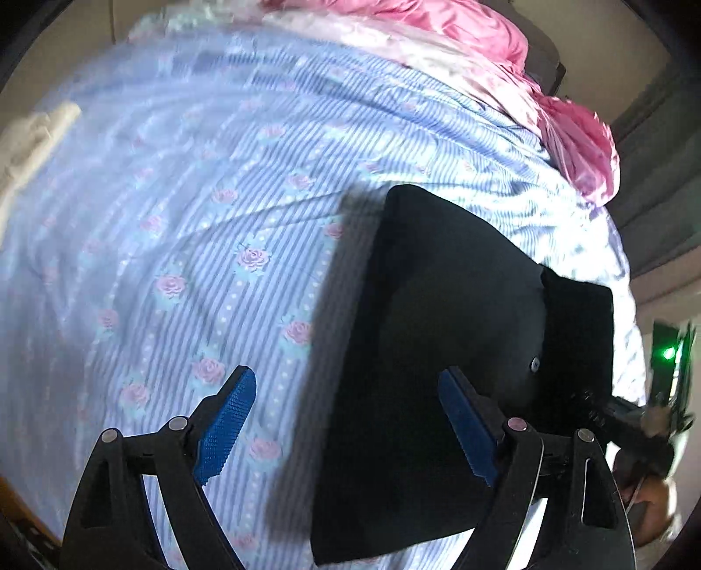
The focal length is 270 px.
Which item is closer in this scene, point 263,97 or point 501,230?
point 263,97

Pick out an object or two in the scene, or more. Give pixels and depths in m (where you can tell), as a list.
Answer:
- pants (460, 342): 0.171 m
- pink quilt (565, 127)
- bed sheet (184, 228): 0.183 m

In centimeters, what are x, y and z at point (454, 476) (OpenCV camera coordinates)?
(6.9, 11.4, 13.5)

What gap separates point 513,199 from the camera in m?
0.303

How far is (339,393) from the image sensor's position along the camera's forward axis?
0.568ft

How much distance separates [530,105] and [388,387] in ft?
2.070

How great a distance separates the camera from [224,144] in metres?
0.209

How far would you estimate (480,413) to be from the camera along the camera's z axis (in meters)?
0.078

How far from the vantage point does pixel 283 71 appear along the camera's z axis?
0.817 ft

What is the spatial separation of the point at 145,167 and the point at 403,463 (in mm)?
331

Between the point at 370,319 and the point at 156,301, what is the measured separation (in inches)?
6.18

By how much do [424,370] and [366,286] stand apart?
0.073 m

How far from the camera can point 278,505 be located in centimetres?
14.3

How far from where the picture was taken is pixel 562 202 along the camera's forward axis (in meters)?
0.350

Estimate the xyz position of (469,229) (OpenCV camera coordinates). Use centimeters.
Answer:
(10.3, -5.7, 20.5)

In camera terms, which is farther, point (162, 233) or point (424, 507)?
point (162, 233)

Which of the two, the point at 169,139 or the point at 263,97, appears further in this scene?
the point at 263,97

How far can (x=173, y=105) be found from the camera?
8.20 inches
